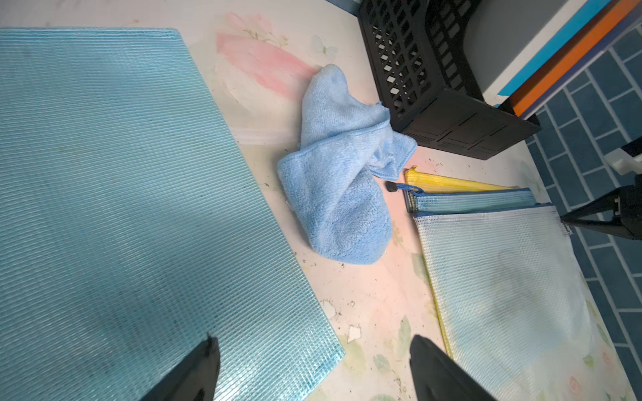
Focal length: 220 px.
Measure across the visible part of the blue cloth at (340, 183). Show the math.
Physical span ≈ 16.2 cm
Opposite edges: (315, 250), (371, 105)
Apparent span = √((371 - 315)² + (250 - 105)²) = 155 px
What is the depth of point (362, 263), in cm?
22.9
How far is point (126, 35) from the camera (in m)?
0.204
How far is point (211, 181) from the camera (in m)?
0.196
